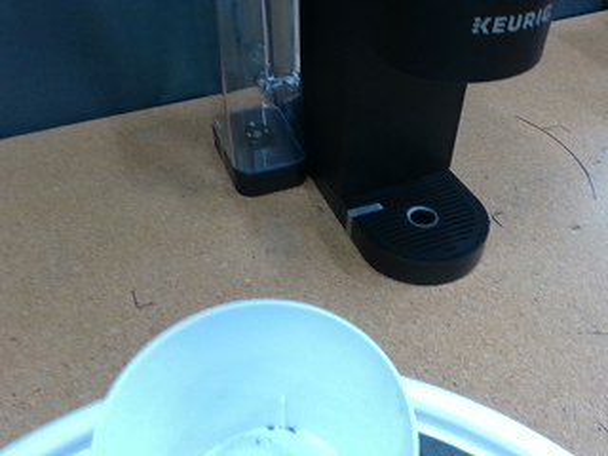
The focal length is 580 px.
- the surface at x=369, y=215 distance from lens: 20.7 in.
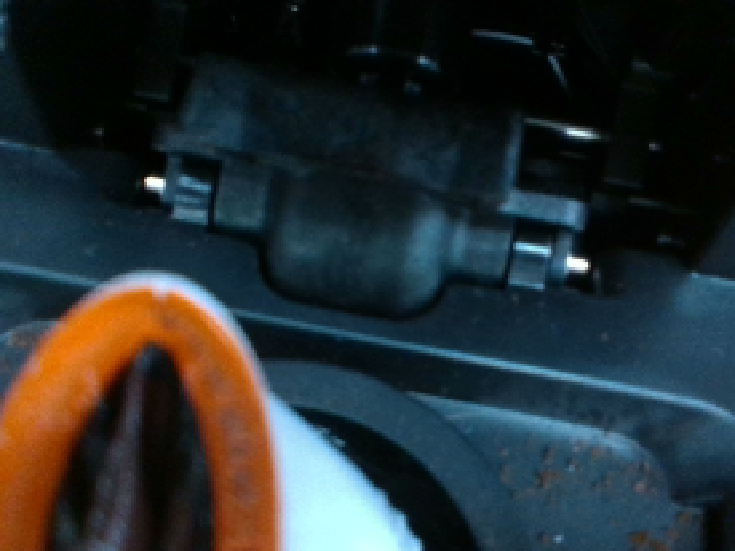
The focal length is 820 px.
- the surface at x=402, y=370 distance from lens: 4.0 in.
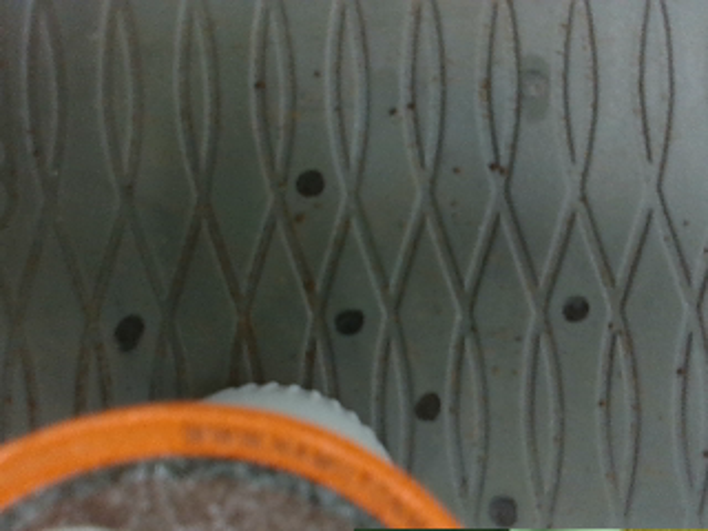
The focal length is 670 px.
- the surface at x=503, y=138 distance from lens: 3.5 in.
